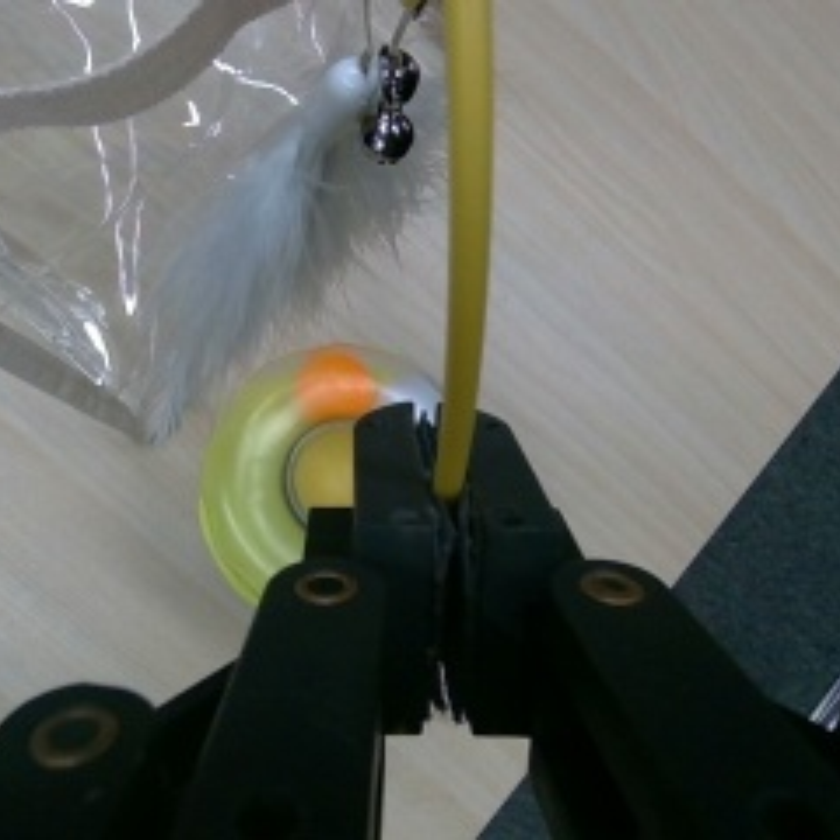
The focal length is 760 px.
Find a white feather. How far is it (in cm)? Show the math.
Position in the image: (243, 239)
Edge pixels: (207, 203), (316, 302)
Size in pixels = √((316 - 207)² + (302 - 203)²) = 147 px
Actual size ≈ 6.0 cm
Distance from the camera = focal length · actual size / size in pixels = 760 · 6.0 / 147 = 31.0 cm
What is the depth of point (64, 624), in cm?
30.0
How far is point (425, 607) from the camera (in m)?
0.083
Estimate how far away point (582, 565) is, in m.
0.076
